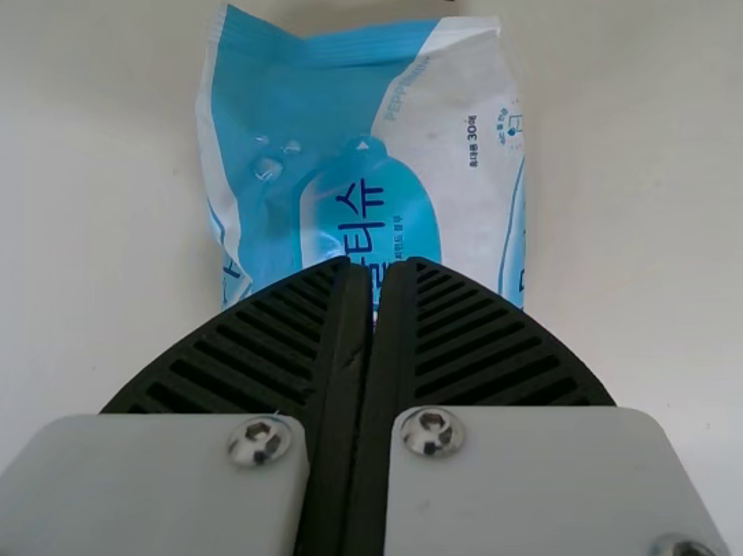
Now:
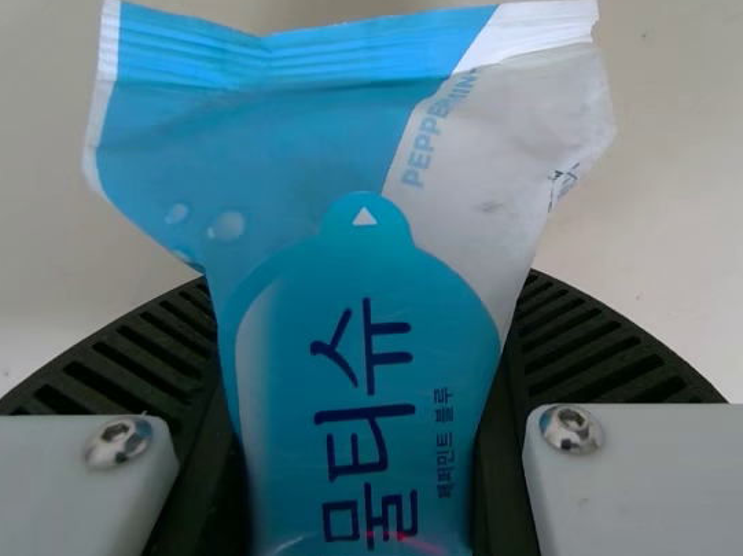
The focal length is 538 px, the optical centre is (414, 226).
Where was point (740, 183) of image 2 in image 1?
out of view
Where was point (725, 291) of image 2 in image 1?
[732, 192]
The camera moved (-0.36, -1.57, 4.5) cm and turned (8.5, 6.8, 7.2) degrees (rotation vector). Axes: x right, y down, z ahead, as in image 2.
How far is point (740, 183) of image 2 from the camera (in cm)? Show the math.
Same point in image 1: out of view, so can't triangulate
Estimated depth ≈ 16.2 cm
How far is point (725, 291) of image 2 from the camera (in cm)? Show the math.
Same point in image 1: (732, 192)
Lens distortion: small
With the camera's turn undone = (732, 192) rotated by (-8.5, -6.8, -7.2) degrees = (649, 238)
Shift in x = 649 - 725 = -76 px
Pixels from centre = 649 - 414 = 235 px
Depth = (focal length * move right - pixels from centre * move ahead) / shift = (538 * (-0.36) - 235 * 4.5) / (-76) = (-193.68 - 1057.5) / (-76) = -1251.18 / (-76) = 16.5 cm
